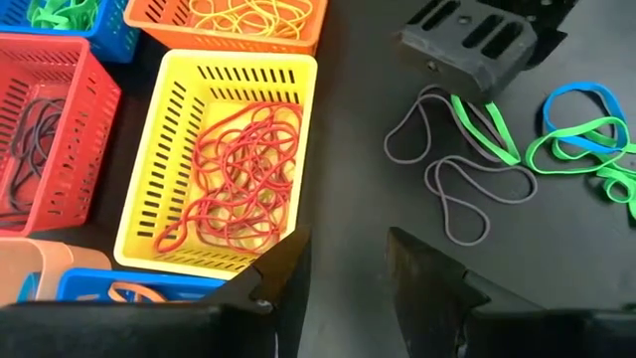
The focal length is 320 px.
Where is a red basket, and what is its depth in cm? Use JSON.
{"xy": [52, 69], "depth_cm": 27.8}
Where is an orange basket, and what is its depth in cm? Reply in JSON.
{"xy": [171, 31], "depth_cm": 24.0}
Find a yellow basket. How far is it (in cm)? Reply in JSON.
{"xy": [211, 81], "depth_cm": 25.4}
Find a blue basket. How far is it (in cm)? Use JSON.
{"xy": [111, 36], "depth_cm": 26.2}
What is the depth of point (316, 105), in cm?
27.3
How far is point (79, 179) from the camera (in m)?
0.25
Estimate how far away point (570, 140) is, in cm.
23.6
